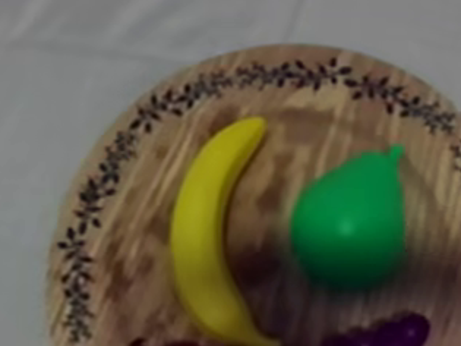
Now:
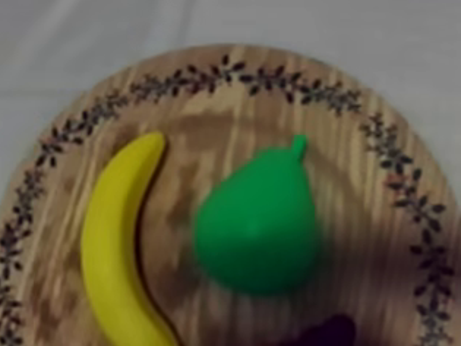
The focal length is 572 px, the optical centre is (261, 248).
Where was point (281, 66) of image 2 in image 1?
[385, 78]
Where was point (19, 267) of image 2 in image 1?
[98, 224]
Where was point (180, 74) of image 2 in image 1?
[288, 67]
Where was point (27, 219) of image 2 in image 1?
[112, 178]
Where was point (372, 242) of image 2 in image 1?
[447, 254]
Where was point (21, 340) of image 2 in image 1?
[87, 296]
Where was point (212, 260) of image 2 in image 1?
[308, 246]
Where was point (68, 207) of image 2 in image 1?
[157, 173]
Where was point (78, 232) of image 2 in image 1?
[165, 200]
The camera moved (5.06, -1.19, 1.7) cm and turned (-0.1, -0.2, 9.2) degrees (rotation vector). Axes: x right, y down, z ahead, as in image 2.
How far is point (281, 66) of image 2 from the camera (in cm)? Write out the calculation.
Match in image 1: (385, 78)
Lens distortion: too large to triangulate
Estimated depth ~ 33.8 cm
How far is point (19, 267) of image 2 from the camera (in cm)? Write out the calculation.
Match in image 1: (98, 224)
Lens distortion: too large to triangulate
Estimated depth ~ 35.2 cm
